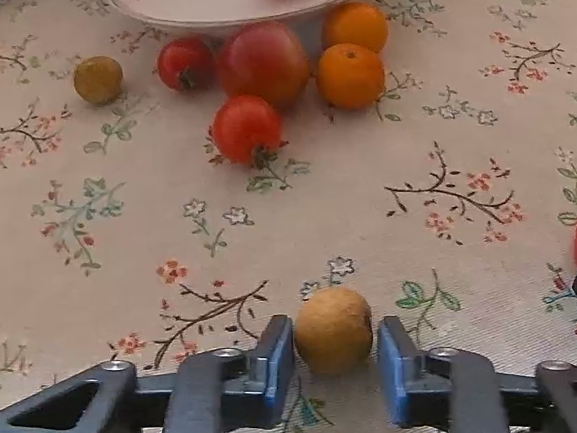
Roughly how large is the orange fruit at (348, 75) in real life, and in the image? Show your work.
Actual span ~ 3.1 cm
Edges: (316, 74), (384, 78)
Apparent span = sqrt((384 - 316)**2 + (78 - 74)**2) = 68 px
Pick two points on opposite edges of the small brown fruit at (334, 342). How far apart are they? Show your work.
Actual span ~ 2.6 cm
Edges: (329, 288), (337, 373)
Apparent span = sqrt((337 - 329)**2 + (373 - 288)**2) = 85 px
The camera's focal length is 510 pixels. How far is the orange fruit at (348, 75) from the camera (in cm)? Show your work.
Distance = focal length * actual span / apparent span = 510 * 3.1 / 68 = 23.2 cm
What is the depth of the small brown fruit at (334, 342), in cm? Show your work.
Distance = focal length * actual span / apparent span = 510 * 2.6 / 85 = 15.6 cm
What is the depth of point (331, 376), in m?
0.16
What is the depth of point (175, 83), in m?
0.24
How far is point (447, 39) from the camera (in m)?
0.27
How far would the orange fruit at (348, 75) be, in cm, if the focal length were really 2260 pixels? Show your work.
Distance = focal length * actual span / apparent span = 2260 * 3.1 / 68 = 103.0 cm
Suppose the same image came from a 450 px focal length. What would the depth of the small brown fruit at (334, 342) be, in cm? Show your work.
Distance = focal length * actual span / apparent span = 450 * 2.6 / 85 = 13.8 cm
